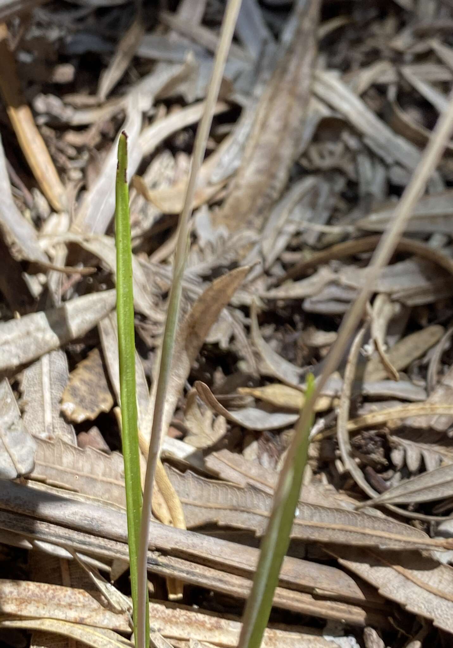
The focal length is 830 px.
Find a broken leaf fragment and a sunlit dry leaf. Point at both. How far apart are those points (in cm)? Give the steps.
Broken leaf fragment: pixel (87, 390), depth ~ 22.3 cm
Sunlit dry leaf: pixel (193, 341), depth ~ 22.8 cm
Difference across the image ~ 3.1 cm
Depth difference = 22.8 - 22.3 = 0.5 cm
Straight-line distance = sqrt(difference across the image**2 + depth difference**2) = sqrt(3.1**2 + 0.5**2) = 3.1 cm
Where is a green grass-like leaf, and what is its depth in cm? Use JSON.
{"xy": [126, 365], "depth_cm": 16.6}
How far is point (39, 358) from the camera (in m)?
0.222
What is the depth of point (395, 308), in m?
0.262
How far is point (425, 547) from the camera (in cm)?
20.1
